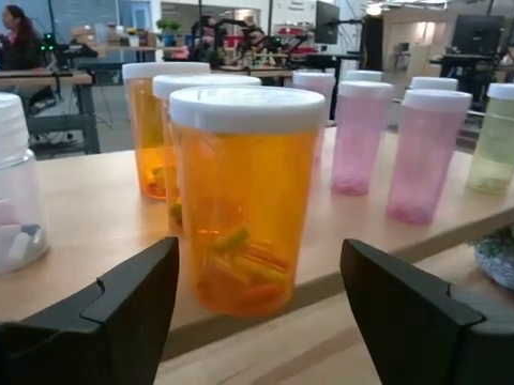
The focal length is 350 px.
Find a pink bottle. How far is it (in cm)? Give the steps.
Position in the image: (359, 135)
Edges: (355, 195), (367, 81)
Size in pixels = sqrt((367 - 355)**2 + (195 - 81)**2) = 115 px
Real size ~ 6.5 cm
Depth = focal length * real size / size in pixels = 350 * 6.5 / 115 = 19.8 cm
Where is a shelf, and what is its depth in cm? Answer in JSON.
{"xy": [94, 209], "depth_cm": 18.2}
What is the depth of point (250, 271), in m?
0.112
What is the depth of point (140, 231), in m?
0.160
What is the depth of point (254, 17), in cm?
412.7
